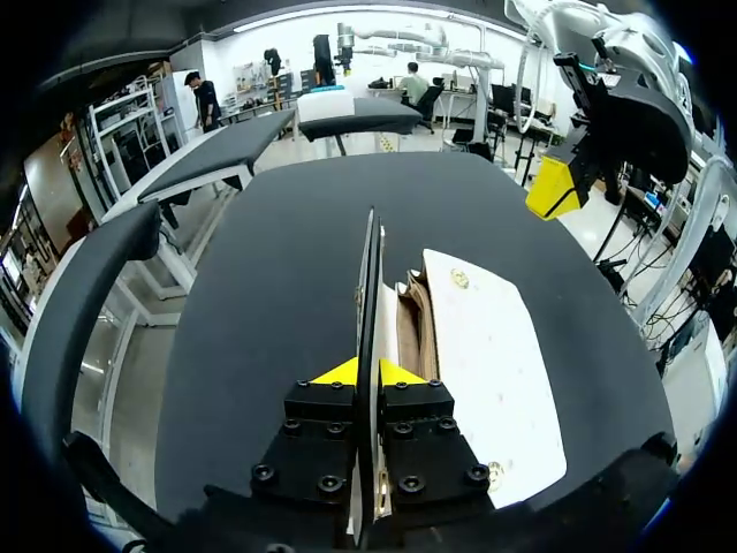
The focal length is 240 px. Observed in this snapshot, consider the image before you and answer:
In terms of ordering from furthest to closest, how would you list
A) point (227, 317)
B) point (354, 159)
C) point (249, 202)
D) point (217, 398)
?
point (354, 159), point (249, 202), point (227, 317), point (217, 398)

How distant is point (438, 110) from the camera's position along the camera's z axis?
4.022m

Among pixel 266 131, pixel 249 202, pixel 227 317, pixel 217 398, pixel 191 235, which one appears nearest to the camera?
pixel 217 398

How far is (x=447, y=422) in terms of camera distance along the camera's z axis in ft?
0.221

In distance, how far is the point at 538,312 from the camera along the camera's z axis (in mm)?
262

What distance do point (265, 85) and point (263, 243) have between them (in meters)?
5.454

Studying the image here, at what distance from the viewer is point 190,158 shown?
1073mm

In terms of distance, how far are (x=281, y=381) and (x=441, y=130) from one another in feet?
15.909

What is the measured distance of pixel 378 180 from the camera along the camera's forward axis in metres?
0.525

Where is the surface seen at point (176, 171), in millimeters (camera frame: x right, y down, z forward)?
(-1028, -554, 920)

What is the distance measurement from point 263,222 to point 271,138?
0.976 m

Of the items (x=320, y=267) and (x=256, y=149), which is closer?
(x=320, y=267)

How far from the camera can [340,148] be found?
1412 mm

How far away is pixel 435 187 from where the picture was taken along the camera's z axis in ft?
1.622

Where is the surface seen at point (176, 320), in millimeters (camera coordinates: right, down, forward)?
(-1223, 298, 1185)

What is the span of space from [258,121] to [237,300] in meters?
1.971

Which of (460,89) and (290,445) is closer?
(290,445)

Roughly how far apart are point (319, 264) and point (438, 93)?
418.9 centimetres

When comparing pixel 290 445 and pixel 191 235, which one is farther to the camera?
pixel 191 235

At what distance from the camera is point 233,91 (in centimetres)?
355.5

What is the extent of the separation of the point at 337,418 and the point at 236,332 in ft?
0.815

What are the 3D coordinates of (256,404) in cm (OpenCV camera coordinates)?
(-11.5, 13.5, 20.6)

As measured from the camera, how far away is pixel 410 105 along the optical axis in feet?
11.466
